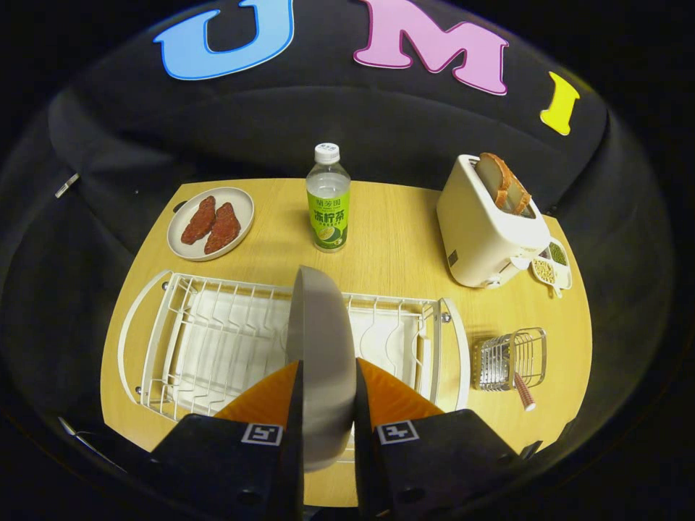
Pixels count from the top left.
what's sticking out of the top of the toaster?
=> slices of bread
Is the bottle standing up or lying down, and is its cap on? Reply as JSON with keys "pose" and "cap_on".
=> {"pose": "upright", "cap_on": true}
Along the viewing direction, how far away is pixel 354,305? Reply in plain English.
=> The estimated depth of pixel 354,305 from the camera is 356 mm.
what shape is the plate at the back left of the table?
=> round
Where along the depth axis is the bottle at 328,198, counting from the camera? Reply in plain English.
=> The bottle at 328,198 has a depth from the camera of 294 mm.
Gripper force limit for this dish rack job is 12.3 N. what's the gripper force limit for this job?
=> The gripper force limit is 12.3 N.
